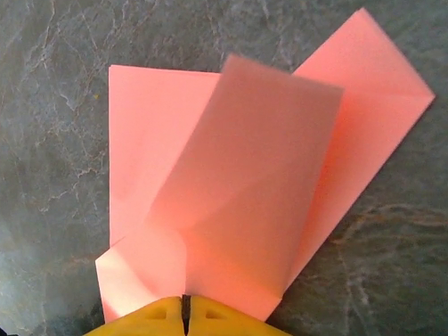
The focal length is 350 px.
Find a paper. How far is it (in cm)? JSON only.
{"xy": [207, 194], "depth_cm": 8.1}
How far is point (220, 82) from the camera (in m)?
0.075
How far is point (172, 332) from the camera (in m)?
0.071
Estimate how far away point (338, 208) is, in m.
0.062
